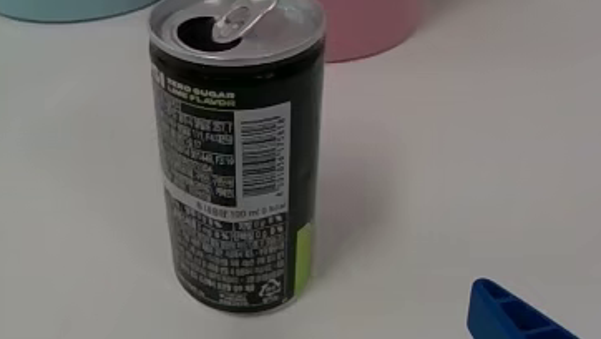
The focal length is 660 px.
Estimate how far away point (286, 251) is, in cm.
21.6
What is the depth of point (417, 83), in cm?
35.0
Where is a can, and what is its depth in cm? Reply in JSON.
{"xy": [238, 95], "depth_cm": 17.7}
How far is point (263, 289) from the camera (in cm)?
22.2
